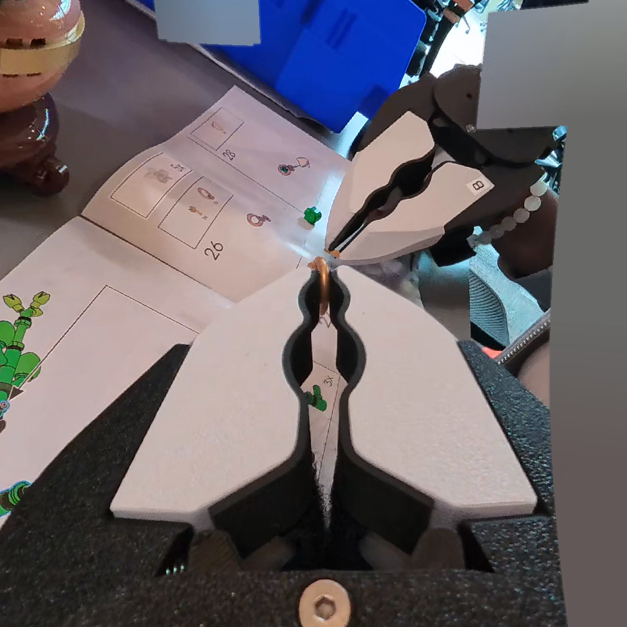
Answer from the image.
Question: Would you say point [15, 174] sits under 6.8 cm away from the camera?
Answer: no

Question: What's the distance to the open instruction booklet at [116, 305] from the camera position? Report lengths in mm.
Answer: ~169 mm

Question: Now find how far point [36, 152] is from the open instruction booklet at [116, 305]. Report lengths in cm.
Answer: ~6.5 cm

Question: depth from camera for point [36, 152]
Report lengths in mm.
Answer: ~168 mm

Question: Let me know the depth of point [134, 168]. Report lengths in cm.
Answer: ~21.0 cm

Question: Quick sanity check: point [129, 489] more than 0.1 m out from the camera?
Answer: no

